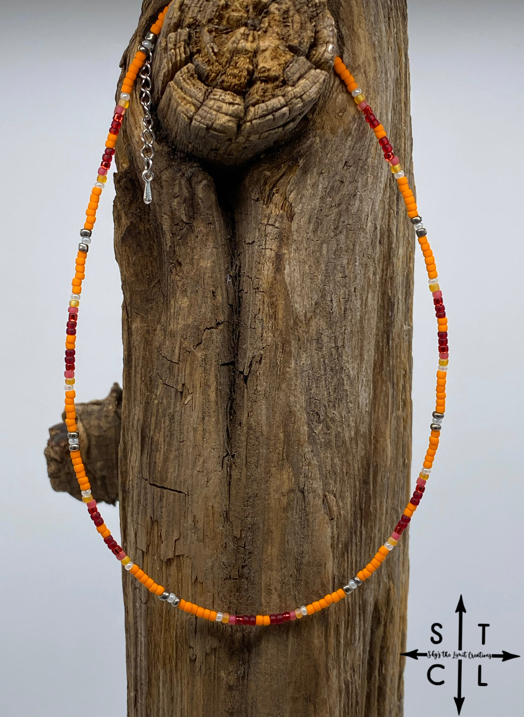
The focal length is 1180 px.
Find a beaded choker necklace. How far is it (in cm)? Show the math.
Position in the image: (73, 315)
Opposite edges: (168, 5), (288, 620)
Span in the image = √((288 − 168)² + (620 − 5)²) = 627 px
Real span ≈ 16.3 cm
Distance from the camera = focal length × real span ÷ span in the image = 1180 × 16.3 ÷ 627 = 30.7 cm
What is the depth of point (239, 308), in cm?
30.5
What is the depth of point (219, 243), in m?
0.30
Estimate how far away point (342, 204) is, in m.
0.30
